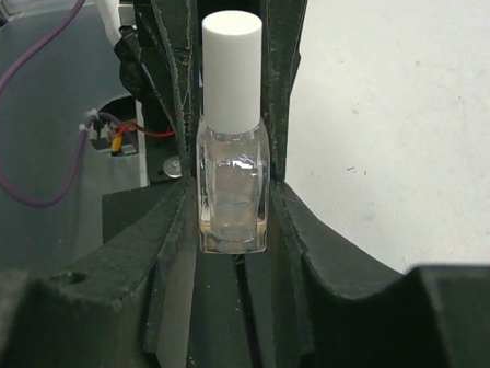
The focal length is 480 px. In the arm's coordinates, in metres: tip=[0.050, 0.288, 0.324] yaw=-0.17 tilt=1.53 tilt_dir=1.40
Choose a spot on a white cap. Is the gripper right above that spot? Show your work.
White cap: at (230, 26)
Spot straight below the gripper: (232, 188)
Offset right in the image ≈ 0.005 m
Offset up in the image ≈ 0.014 m
Image right, in the arm's axes = (cos(yaw), sin(yaw)) = (cos(-0.17), sin(-0.17)) = (0.986, -0.169)
Image up, in the arm's axes = (-sin(yaw), cos(yaw)) = (0.169, 0.986)
Move = offset right × image right + offset up × image up = 0.005 × (0.986, -0.169) + 0.014 × (0.169, 0.986) = (0.007, 0.013) m
Goal = tip + move = (0.050, 0.288) + (0.007, 0.013) = (0.057, 0.301) m
Distance to move = √(0.007² + 0.013²) = 0.015 m
Lined up (within 0.02 m)? 0.015 < 0.02, so yes
